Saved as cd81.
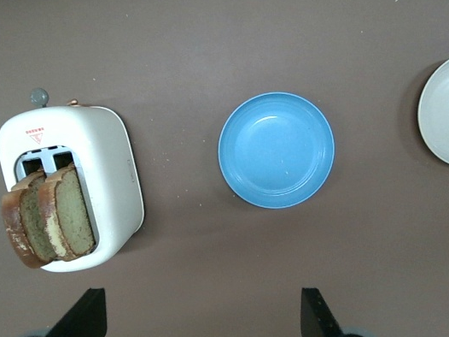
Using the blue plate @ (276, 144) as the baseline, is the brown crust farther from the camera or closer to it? closer
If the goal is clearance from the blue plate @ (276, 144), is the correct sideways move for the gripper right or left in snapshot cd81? left
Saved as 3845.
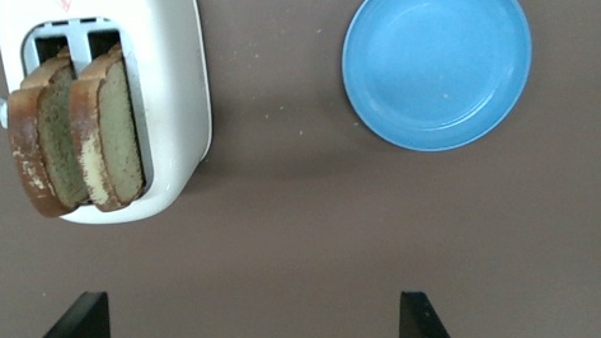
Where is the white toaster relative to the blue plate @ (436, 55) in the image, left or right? left
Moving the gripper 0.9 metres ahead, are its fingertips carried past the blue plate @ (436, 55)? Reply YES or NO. YES
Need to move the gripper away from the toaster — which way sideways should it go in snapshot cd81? right
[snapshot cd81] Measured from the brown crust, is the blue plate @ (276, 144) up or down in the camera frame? up
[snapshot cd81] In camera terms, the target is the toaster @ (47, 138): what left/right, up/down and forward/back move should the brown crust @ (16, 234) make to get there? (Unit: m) right: 0.004, up: 0.112, forward: 0.056
